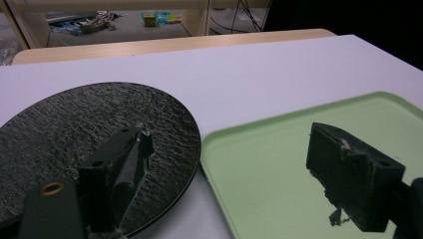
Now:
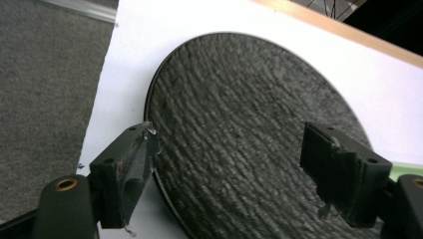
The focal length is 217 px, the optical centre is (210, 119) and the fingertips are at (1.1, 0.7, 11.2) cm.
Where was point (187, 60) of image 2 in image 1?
[21, 124]
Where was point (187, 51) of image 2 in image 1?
[21, 117]
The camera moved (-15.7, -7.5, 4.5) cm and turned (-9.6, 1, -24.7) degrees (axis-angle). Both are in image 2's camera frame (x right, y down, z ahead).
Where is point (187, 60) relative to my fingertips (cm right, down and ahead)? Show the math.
In image 1: (21, 124)
Lens distortion: small
With the camera's turn undone = (21, 124) rotated by (9.6, -1, 24.7) degrees = (30, 3)
Shift in x = 30 - 187 = -157 px
Pixels from centre = 30 - 210 = -180 px
Depth = (focal length * move right - pixels from centre * move ahead) / shift = (217 * (-15.7) - (-180) * 4.5) / (-157) = (-3406.9 - (-810)) / (-157) = -2596.9 / (-157) = 16.5 cm
Right of the camera = (x - centre x) * depth / focal length = (187 - 210) * 16.5 / 217 = -1.7 cm
Down from the camera = (y - centre y) * depth / focal length = (60 - 119) * 16.5 / 217 = -4.5 cm
Offset = (right, down, depth) - fingertips = (-1.7, -4.5, 16.5) - (1.1, 0.7, 11.2) = (-2.8, -5.2, 5.3) cm
Between the fingers? no
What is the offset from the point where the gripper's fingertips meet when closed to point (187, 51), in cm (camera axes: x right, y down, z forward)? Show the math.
In image 1: (21, 117)
Lens distortion: small
With the camera's turn undone = (21, 117) rotated by (9.6, -1, 24.7) degrees = (32, -5)
Shift in x = 32 - 187 = -155 px
Pixels from centre = 32 - 210 = -178 px
Depth = (focal length * move right - pixels from centre * move ahead) / shift = (217 * (-15.7) - (-178) * 4.5) / (-155) = (-3406.9 - (-801)) / (-155) = -2605.9 / (-155) = 16.8 cm
Right of the camera = (x - centre x) * depth / focal length = (187 - 210) * 16.8 / 217 = -1.8 cm
Down from the camera = (y - centre y) * depth / focal length = (51 - 119) * 16.8 / 217 = -5.3 cm
Offset = (right, down, depth) - fingertips = (-1.8, -5.3, 16.8) - (1.1, 0.7, 11.2) = (-2.9, -6.0, 5.6) cm
Between the fingers? no
